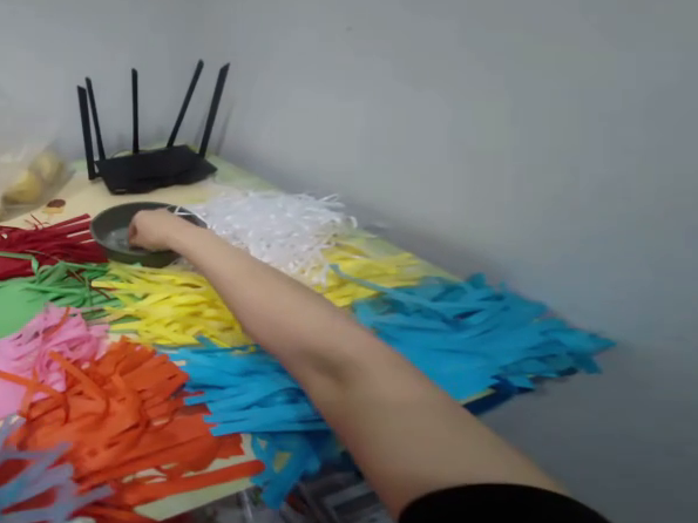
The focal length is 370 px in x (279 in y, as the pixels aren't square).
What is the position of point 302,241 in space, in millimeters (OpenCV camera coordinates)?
(-46, -40, 629)

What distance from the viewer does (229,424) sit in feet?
1.253

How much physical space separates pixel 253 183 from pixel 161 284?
0.406 metres

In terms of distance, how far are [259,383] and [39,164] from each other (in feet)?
1.903

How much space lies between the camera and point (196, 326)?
45.6 cm

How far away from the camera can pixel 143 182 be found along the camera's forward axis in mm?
699

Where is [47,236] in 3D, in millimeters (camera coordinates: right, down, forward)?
(-385, -68, 485)

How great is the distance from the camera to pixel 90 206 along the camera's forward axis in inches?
24.07

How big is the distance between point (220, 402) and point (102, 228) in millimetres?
390

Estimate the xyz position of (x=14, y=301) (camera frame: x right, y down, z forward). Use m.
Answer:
(-0.367, 0.061, 0.381)

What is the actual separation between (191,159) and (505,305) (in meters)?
0.558

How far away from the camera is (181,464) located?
336 mm

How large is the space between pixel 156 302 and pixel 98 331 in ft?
0.284

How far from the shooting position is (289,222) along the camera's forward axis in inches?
24.77

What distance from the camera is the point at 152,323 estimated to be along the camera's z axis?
436 millimetres

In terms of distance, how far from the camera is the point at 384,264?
2.071ft

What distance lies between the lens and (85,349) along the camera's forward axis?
1.185ft
